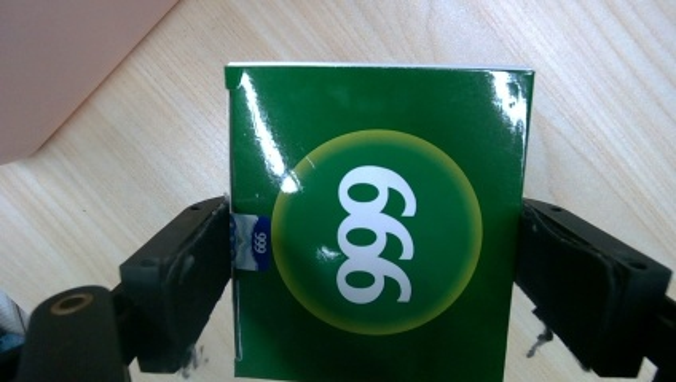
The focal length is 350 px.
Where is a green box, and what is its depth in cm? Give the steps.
Location: (378, 148)
Edges: (271, 222), (517, 222)
Apparent span = 517 − 271 = 246 px
Actual span ≈ 5.7 cm
Distance = focal length × actual span / apparent span = 350 × 5.7 / 246 = 8.1 cm
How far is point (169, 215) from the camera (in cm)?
17.2
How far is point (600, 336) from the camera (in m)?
0.064
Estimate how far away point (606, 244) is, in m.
0.067
